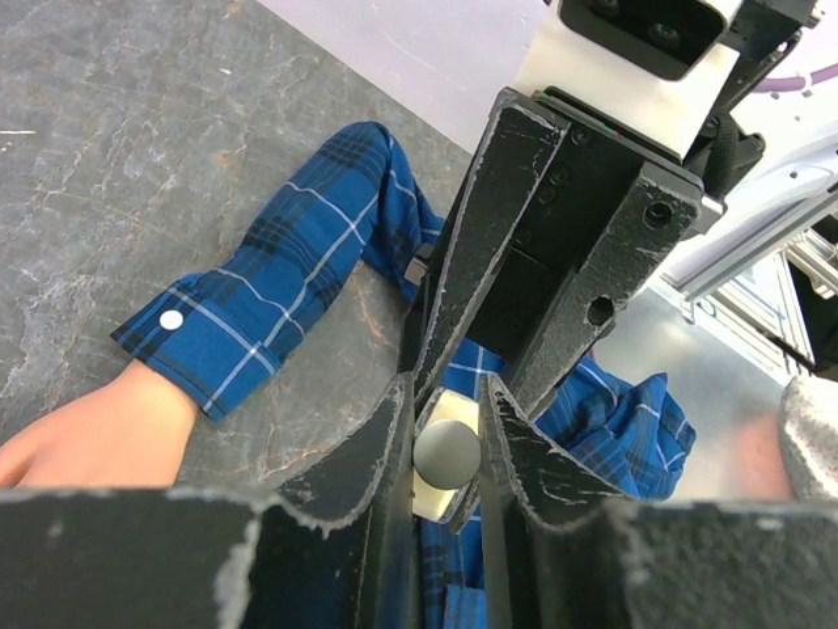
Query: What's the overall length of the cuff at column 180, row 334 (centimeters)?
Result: approximately 8.1 centimetres
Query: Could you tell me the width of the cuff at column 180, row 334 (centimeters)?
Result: approximately 5.2 centimetres
